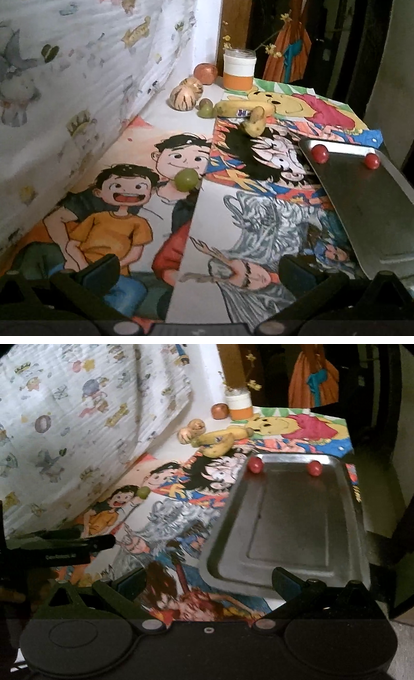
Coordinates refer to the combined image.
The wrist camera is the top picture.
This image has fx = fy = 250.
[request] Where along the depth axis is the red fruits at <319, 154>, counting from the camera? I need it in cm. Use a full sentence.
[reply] The red fruits at <319, 154> lies at roughly 36.8 cm from the camera.
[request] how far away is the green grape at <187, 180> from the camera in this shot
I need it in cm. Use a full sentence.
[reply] The distance from the camera to the green grape at <187, 180> is 27.9 cm.
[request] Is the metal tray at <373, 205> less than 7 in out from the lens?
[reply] no
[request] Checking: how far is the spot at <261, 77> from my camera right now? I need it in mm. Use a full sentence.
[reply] Relative to the camera, the spot at <261, 77> sits at a depth of 989 mm.
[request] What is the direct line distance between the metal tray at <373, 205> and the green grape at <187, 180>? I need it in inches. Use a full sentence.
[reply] The direct distance between the metal tray at <373, 205> and the green grape at <187, 180> works out to 10.5 in.
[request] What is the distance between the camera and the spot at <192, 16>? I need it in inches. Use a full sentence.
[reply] The spot at <192, 16> has a depth from the camera of 18.5 in.
